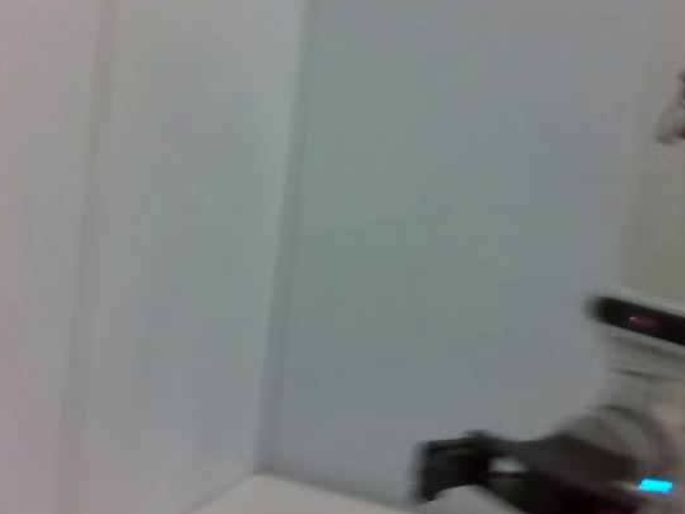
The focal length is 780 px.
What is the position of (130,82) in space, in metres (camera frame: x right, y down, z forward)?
(-0.170, -0.140, 0.625)

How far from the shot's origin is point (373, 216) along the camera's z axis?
94.0 cm

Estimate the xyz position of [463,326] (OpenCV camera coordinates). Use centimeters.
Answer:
(14.1, 8.2, 91.5)

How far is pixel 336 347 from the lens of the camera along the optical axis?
3.124 feet

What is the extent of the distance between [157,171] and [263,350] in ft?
1.059

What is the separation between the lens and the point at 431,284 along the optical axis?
0.924 m

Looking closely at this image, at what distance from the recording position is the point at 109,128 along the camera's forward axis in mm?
606

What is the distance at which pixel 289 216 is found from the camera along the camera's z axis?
925 mm

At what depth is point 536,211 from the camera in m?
0.894

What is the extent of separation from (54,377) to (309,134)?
0.463 metres

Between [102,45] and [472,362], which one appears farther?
[472,362]

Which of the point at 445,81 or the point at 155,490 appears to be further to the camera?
the point at 445,81

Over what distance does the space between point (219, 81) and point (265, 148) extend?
12.9 cm

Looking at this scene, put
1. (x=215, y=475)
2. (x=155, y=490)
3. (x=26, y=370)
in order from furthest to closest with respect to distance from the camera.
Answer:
(x=215, y=475), (x=155, y=490), (x=26, y=370)

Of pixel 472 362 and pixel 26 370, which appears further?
pixel 472 362

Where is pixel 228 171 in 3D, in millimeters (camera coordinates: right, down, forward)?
(-117, -87, 794)

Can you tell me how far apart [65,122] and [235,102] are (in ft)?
0.837

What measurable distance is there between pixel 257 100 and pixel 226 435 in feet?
1.222

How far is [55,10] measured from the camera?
537 mm

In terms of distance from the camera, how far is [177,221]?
712mm

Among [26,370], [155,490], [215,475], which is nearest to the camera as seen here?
[26,370]

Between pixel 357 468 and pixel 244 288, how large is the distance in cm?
26.8

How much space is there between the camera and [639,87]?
0.867 metres
